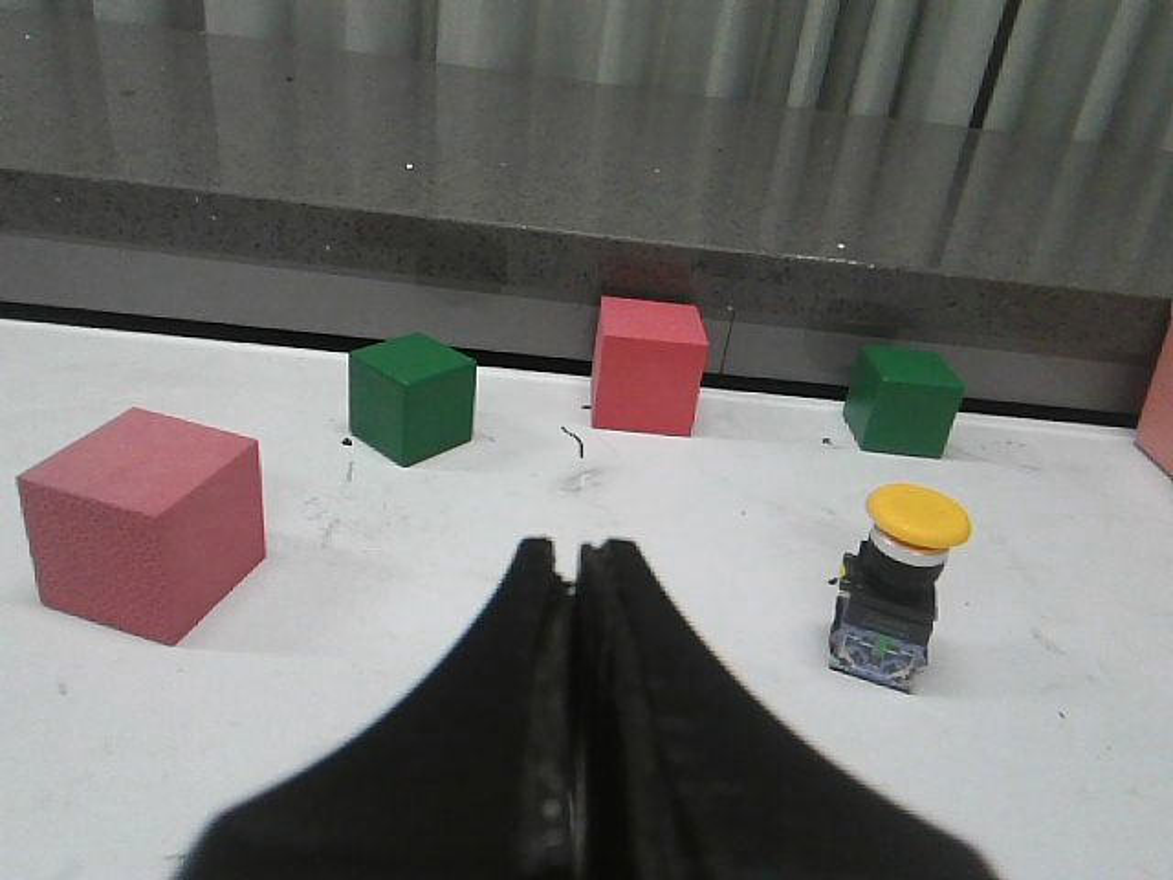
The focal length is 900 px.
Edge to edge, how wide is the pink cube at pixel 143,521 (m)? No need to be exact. 0.09 metres
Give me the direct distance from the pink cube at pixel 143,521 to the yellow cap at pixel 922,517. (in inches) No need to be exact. 11 inches
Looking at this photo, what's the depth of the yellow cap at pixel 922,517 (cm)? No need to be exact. 34 centimetres
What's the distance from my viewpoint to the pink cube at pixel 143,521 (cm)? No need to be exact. 31 centimetres
